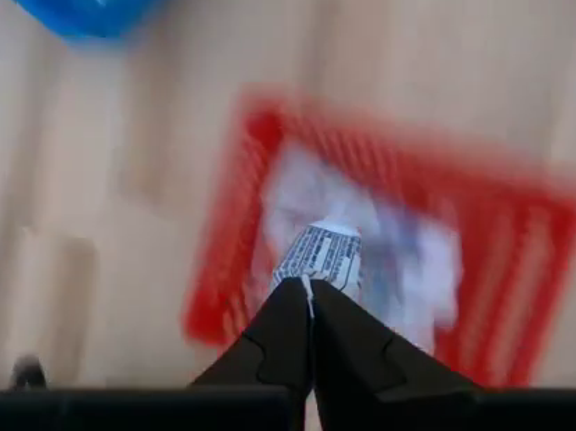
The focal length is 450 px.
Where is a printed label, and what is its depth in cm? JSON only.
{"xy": [323, 253], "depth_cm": 22.3}
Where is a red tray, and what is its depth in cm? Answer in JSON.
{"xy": [512, 249], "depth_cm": 23.9}
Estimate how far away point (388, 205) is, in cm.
23.6
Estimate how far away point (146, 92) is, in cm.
25.0
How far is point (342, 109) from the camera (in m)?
0.245
